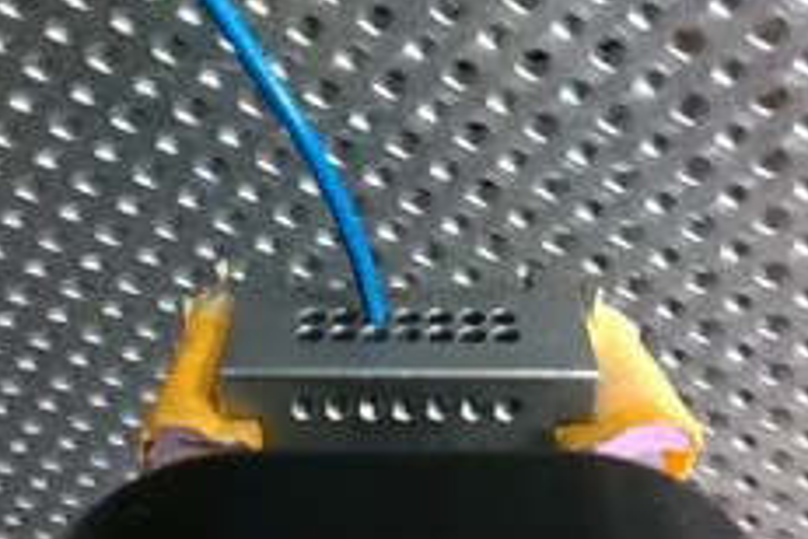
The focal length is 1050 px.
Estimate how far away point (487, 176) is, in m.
0.31
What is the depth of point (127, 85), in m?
0.30
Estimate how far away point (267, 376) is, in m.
0.12
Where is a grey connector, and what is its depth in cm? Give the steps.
Position in the image: (410, 348)
Edge pixels: (223, 353), (596, 382)
Size in pixels = sqrt((596 - 223)^2 + (382 - 353)^2) = 374 px
Real size: about 4.2 cm
Distance from the camera = focal length * real size / size in pixels = 1050 * 4.2 / 374 = 11.8 cm
